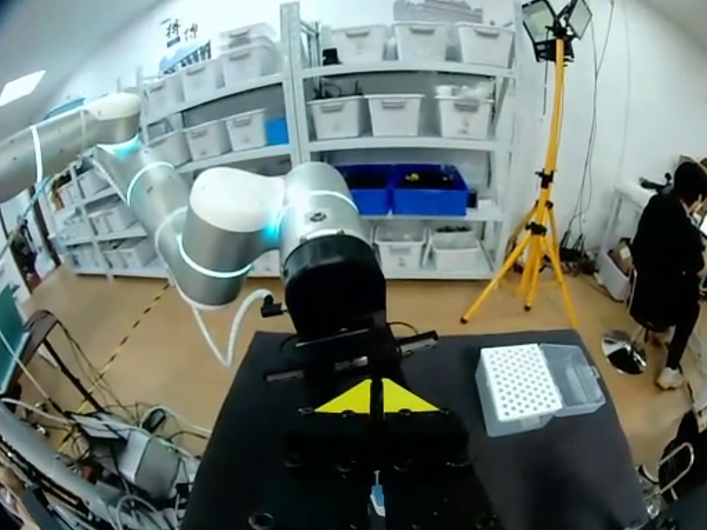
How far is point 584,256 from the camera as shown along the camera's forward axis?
76.03 inches

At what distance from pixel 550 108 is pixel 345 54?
141.5 cm

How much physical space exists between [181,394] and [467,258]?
1.89 m

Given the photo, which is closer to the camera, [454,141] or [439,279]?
[454,141]

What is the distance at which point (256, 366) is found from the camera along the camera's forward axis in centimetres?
50.9

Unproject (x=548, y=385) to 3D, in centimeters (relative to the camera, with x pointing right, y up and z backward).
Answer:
(27.8, -17.3, -32.3)

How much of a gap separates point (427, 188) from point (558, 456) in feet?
4.78

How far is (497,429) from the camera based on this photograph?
1.077 ft

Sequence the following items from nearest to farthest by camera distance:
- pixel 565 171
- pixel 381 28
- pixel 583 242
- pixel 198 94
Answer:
pixel 381 28 → pixel 198 94 → pixel 565 171 → pixel 583 242

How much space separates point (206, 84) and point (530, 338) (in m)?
2.02

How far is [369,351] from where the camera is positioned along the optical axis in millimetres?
208

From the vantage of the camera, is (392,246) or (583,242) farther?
(583,242)

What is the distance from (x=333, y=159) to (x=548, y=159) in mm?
1428

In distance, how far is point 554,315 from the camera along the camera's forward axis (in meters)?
1.50

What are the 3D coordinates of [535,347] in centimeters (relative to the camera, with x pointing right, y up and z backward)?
(28.9, -13.0, -38.8)

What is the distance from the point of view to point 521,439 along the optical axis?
0.32m

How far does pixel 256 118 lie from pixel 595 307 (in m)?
2.52

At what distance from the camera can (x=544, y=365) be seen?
35.5 centimetres

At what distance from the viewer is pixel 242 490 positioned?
30.1 cm

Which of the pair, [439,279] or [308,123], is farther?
[439,279]

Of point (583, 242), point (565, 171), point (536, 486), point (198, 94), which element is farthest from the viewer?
point (583, 242)

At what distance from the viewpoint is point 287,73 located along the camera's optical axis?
1265mm

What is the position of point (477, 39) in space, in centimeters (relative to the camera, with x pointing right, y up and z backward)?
(57.1, 112.9, -101.9)
